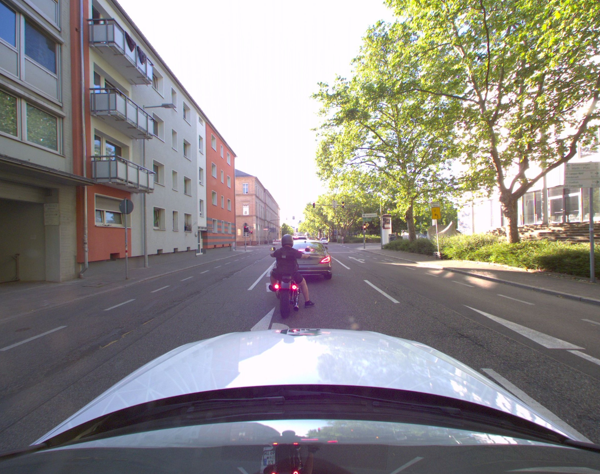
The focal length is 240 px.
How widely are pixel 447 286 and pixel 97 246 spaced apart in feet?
43.6

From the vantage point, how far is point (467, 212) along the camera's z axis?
32412mm

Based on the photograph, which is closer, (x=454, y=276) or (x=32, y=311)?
(x=32, y=311)

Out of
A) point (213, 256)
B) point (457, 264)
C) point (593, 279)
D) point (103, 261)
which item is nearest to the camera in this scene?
point (593, 279)

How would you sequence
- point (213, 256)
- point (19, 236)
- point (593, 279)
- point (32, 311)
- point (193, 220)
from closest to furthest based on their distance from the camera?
point (32, 311)
point (593, 279)
point (19, 236)
point (193, 220)
point (213, 256)

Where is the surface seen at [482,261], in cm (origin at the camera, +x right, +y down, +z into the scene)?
(881, 117, 1197)

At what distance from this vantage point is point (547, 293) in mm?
6746

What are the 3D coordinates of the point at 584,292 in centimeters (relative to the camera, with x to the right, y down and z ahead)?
(725, 138, 632)

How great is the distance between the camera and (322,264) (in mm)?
8081

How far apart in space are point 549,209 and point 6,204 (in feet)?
116

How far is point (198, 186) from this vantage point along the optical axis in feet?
67.3

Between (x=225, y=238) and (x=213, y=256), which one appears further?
(x=225, y=238)

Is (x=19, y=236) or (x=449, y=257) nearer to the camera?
(x=19, y=236)

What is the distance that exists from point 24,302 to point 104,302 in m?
2.04

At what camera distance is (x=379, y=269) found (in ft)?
37.3

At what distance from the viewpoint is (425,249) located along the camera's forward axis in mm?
17140

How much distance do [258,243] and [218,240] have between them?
84.9 feet

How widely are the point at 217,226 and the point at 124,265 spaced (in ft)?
43.6

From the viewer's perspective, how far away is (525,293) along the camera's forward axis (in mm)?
6679

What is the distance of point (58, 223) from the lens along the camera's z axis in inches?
345

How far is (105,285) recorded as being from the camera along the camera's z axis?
864cm

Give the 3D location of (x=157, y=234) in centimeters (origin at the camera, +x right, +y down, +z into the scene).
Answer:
(-847, -14, 1440)

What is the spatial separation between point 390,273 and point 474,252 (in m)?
5.66
